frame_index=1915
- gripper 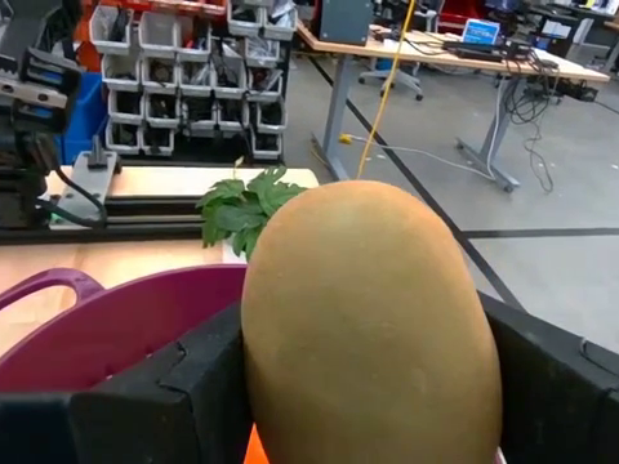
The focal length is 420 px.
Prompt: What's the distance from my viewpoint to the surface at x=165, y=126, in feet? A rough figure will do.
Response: 7 ft

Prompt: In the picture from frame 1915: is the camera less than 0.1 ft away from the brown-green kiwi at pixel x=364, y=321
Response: Nope

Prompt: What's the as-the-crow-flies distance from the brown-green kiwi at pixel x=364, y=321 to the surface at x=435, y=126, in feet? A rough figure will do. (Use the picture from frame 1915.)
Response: 12 ft

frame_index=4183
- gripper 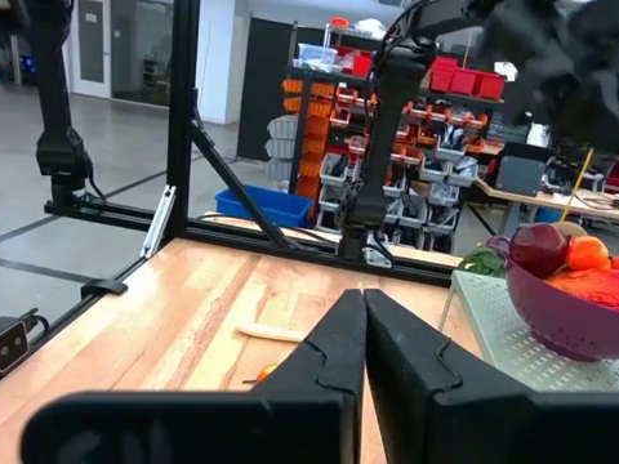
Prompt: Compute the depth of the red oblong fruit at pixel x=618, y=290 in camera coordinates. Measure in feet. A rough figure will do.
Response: 1 ft

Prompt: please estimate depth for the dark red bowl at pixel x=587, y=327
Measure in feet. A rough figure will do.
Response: 1 ft

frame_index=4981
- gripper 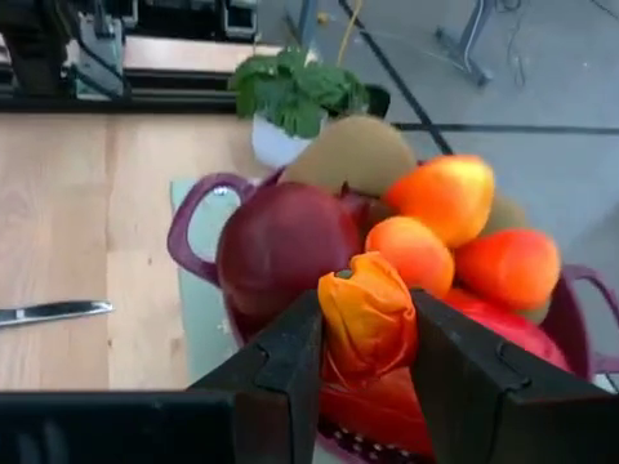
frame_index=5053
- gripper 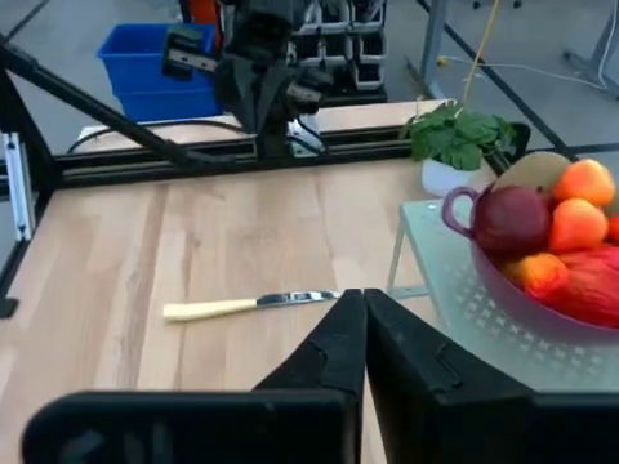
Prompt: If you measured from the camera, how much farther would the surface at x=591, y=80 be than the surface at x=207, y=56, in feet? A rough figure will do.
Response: 7 ft

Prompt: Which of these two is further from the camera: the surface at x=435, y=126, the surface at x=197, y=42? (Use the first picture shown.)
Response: The surface at x=435, y=126

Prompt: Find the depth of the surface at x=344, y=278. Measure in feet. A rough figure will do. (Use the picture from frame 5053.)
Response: 2 ft

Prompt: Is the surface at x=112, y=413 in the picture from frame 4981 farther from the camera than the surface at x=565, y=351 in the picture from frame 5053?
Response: Nope

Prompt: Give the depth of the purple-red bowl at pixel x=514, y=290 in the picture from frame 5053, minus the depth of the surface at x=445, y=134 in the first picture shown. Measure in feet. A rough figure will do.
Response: -10 ft

